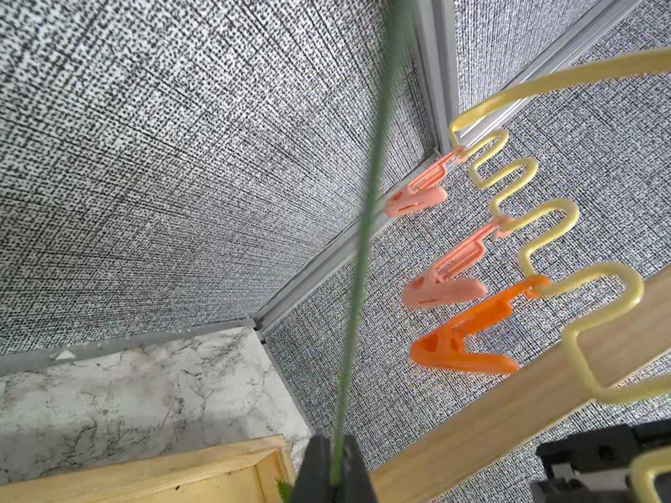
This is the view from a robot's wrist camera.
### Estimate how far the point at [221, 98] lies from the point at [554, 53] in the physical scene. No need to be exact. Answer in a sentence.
The point at [554, 53] and the point at [221, 98] are 566 mm apart.

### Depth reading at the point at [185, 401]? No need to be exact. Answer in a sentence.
Seen from the camera, the point at [185, 401] lies at a depth of 411 mm.

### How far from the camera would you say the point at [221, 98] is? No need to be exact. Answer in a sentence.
The scene depth at the point at [221, 98] is 266 mm.

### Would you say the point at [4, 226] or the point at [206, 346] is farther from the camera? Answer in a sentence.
Seen from the camera, of the point at [4, 226] and the point at [206, 346] the further one is the point at [206, 346].

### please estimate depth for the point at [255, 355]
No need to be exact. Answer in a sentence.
By my estimate, the point at [255, 355] is 578 mm from the camera.

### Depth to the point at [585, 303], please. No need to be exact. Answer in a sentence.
By my estimate, the point at [585, 303] is 525 mm from the camera.

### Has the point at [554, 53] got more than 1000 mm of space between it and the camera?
nope

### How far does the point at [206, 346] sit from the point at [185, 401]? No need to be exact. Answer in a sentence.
distance from the point at [185, 401] to the point at [206, 346] is roughly 97 mm

